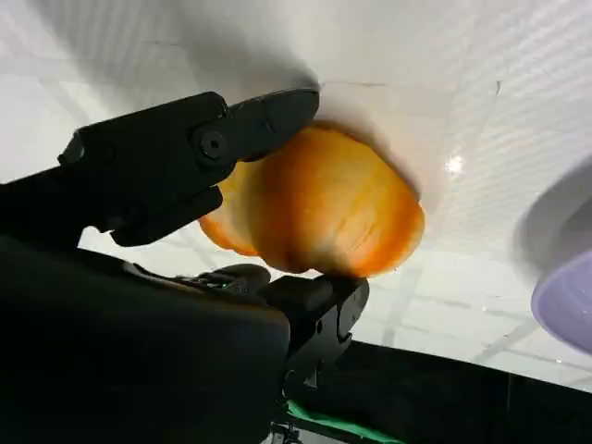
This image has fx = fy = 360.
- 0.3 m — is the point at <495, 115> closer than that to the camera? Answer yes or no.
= yes
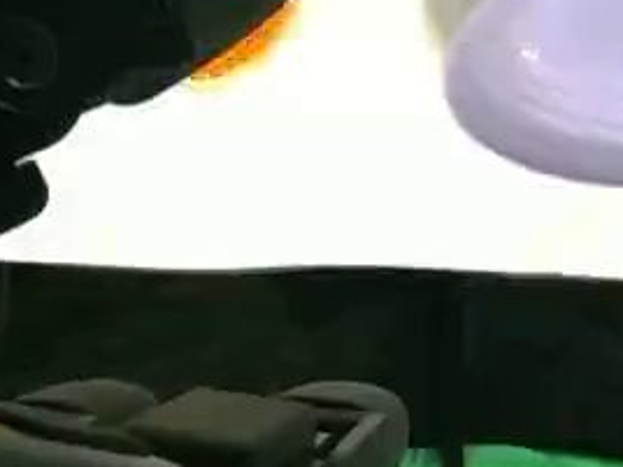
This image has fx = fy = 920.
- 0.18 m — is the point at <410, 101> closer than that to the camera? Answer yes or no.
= no
